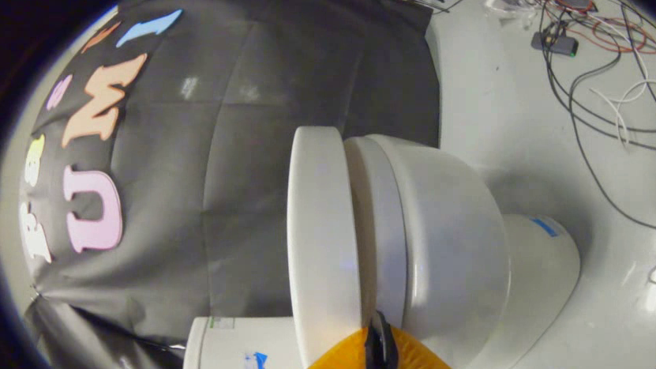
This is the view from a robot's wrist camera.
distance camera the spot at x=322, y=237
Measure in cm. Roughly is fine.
The camera is separated from the spot at x=322, y=237 by 13 cm.

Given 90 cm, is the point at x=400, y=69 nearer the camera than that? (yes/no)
Yes.

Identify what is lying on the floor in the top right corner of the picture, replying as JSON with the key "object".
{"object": "cables"}

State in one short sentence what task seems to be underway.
A gripper seems to be lifting or lowering the lid or seat of a toilet.

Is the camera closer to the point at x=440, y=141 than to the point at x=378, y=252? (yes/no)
No.

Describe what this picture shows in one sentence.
A wrist-mounted camera looks at a white toilet turned sideways in the view, with a black sheet bearing colorful letters on one side and a pale floor with loose cables on the other.

